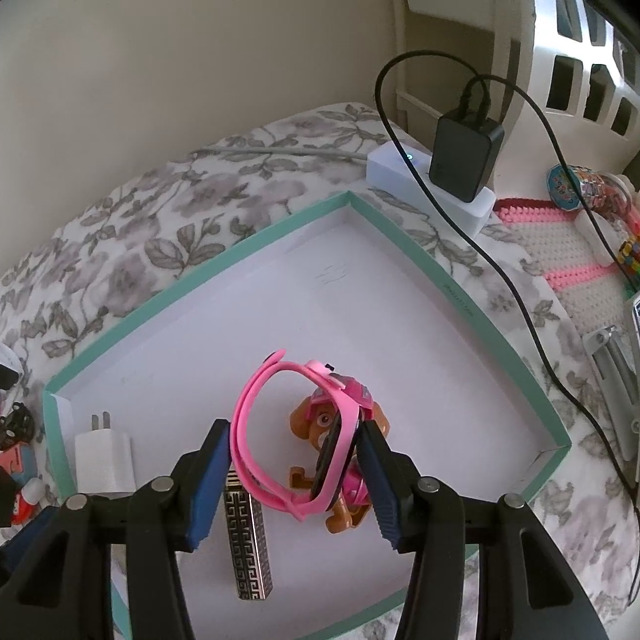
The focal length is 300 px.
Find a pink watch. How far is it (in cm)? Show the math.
Pixel: (257, 483)
Opposite edges: (233, 411), (348, 456)
Apparent size = √((348 - 233)² + (456 - 411)²) = 123 px
Actual size ≈ 4.9 cm
Depth = focal length · actual size / apparent size = 300 · 4.9 / 123 = 12.0 cm
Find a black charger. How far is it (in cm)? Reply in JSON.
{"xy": [467, 141], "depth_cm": 14.1}
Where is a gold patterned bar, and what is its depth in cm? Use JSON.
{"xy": [243, 512], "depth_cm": 13.5}
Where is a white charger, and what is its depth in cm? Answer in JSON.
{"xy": [104, 454], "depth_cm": 15.3}
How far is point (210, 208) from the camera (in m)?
0.261
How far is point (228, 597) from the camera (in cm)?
13.2
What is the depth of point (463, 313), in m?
0.164
